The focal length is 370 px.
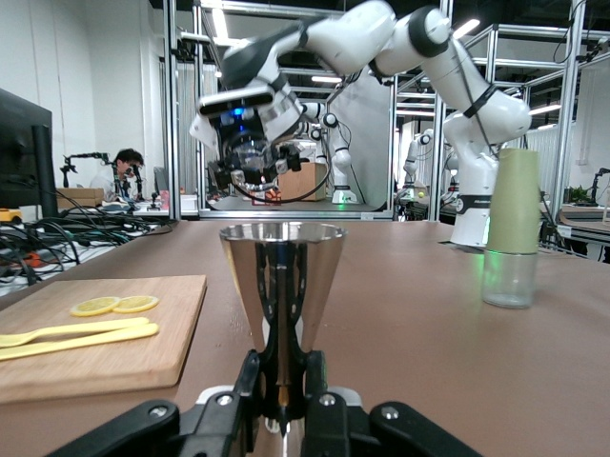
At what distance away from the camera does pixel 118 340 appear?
0.37 meters

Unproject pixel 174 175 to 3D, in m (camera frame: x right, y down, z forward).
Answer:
(-0.578, -0.247, 1.600)

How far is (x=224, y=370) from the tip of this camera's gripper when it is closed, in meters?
0.21

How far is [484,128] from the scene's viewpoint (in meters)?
0.80

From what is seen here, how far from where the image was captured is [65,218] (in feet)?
3.65

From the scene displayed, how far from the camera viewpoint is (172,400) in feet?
1.00

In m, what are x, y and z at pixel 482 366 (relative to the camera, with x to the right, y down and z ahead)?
(0.177, 0.135, 0.371)

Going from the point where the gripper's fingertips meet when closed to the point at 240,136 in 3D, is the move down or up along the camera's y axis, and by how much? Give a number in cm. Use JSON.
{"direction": "up", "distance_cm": 18.5}

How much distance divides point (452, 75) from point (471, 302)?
0.45 metres

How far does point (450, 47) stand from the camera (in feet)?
2.25

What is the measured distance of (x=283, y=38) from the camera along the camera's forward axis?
0.54 meters

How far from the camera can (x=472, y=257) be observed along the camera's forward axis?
3.023 feet

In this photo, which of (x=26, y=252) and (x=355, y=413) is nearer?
(x=355, y=413)

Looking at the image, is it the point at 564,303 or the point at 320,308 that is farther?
the point at 564,303

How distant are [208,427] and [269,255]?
0.173 ft

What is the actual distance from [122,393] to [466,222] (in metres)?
0.94

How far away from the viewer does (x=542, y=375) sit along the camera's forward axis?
1.158 ft

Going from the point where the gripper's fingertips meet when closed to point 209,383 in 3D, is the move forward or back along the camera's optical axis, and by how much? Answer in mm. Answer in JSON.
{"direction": "forward", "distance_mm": 169}

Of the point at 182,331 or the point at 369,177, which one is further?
the point at 369,177

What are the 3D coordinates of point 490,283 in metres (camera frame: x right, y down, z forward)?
(0.282, 0.079, 0.569)

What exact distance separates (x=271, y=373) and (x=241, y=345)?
11.47 inches

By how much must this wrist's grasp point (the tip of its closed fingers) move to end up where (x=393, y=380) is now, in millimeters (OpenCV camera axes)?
(89, 75, 177)

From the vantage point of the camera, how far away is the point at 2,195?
95.4 cm

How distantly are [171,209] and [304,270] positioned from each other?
161.9 cm

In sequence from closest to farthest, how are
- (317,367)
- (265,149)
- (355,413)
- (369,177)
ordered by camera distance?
1. (355,413)
2. (317,367)
3. (265,149)
4. (369,177)

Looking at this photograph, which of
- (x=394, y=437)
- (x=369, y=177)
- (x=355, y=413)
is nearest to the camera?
(x=394, y=437)

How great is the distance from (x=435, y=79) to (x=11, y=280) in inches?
34.23
